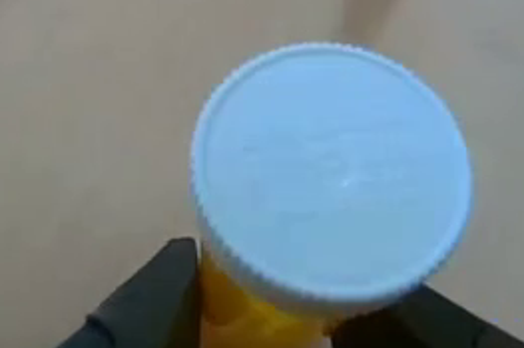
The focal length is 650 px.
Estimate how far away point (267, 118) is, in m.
0.068
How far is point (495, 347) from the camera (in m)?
0.069
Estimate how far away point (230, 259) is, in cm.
6.3
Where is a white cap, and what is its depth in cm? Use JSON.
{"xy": [331, 172], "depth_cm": 6.6}
